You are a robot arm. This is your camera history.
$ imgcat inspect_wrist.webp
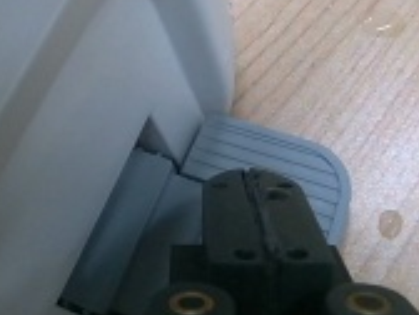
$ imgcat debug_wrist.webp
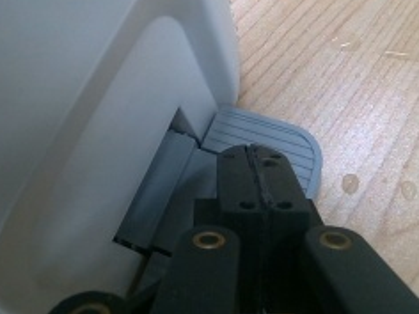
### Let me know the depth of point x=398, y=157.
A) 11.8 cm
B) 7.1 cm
A

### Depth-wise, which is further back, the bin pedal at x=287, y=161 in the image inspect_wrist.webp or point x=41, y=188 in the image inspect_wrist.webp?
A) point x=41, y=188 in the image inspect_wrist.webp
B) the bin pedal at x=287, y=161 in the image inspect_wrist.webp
B

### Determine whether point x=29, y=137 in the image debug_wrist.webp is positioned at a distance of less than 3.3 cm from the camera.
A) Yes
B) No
B

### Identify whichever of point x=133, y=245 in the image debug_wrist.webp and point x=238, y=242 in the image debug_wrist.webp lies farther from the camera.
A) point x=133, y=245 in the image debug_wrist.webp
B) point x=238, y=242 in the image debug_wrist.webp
A

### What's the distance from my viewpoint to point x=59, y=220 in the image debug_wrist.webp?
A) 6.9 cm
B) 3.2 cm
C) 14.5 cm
A

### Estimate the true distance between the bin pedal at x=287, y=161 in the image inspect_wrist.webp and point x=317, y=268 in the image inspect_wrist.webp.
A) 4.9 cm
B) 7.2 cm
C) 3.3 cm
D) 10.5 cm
A

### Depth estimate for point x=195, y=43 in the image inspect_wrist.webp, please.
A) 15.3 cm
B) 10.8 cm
B

